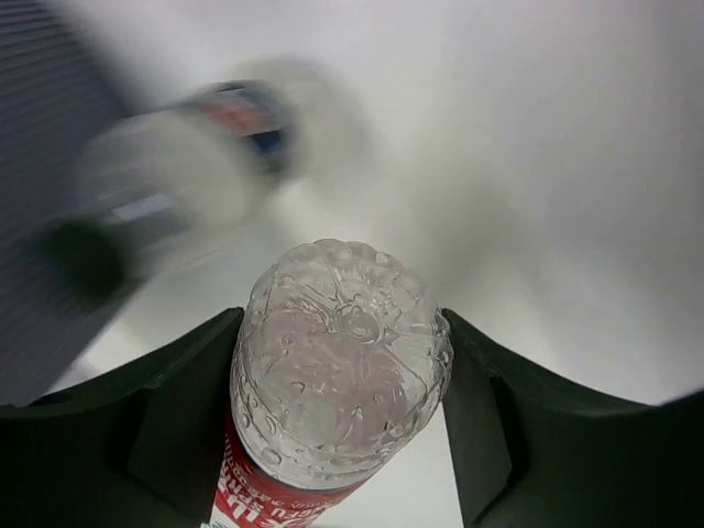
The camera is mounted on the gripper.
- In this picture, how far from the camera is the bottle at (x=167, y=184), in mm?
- 151 millimetres
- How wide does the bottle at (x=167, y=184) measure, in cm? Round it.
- 6 centimetres
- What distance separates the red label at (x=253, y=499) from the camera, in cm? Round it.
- 13 centimetres
